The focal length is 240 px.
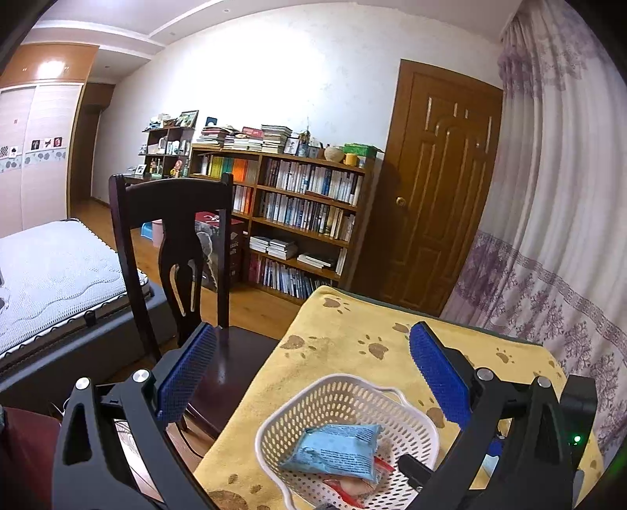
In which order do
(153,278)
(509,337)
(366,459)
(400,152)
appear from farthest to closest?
(153,278)
(400,152)
(509,337)
(366,459)

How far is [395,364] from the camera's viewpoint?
1.260 ft

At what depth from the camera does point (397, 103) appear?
144.0 centimetres

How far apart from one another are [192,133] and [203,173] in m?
0.64

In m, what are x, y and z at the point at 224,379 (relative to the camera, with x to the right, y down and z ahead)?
(-0.253, 0.356, 0.607)

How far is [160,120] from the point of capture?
2157 mm

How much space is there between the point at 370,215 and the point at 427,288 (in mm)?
716

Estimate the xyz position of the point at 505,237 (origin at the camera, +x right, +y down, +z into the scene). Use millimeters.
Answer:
(1151, -116, 1090)

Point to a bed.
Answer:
(51, 271)

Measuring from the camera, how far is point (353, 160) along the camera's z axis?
147.5cm

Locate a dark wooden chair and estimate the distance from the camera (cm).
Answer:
(173, 243), 55.9 cm

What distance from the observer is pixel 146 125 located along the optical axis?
2.42 meters

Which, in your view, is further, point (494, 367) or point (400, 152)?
point (400, 152)

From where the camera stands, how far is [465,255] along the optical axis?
1.55m

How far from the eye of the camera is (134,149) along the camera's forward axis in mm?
2594

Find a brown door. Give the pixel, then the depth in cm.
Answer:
(439, 184), 151.0 cm

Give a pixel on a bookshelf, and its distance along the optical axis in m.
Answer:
(298,220), 1.787 m

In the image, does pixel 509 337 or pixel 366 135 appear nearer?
pixel 509 337

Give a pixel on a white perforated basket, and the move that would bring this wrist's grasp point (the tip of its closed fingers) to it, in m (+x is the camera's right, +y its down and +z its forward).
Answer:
(337, 387), offset (0.032, 0.121, 0.129)

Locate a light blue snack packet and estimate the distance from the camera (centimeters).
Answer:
(337, 453), 17.7 centimeters

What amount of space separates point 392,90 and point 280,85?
3.146 ft

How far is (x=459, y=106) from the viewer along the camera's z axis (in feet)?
4.19

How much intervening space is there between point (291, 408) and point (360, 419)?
103 millimetres
